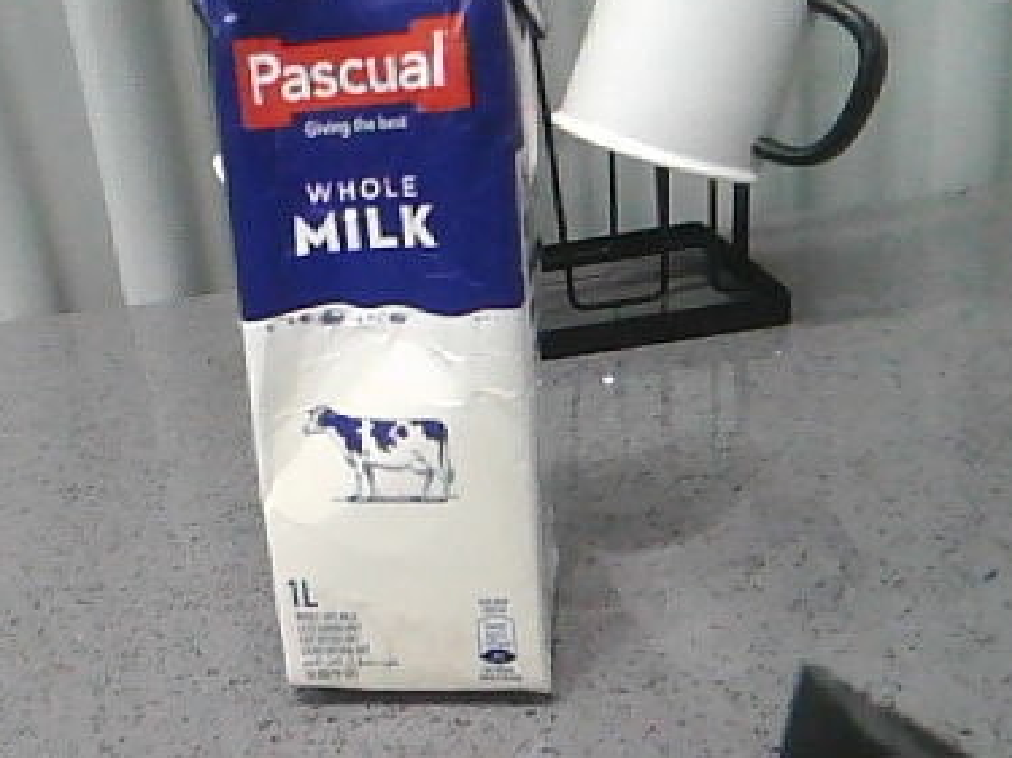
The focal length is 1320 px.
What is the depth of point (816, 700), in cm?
9.6
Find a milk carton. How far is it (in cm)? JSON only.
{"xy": [368, 20], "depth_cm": 29.8}
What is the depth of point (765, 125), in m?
0.53
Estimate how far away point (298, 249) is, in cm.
32.4
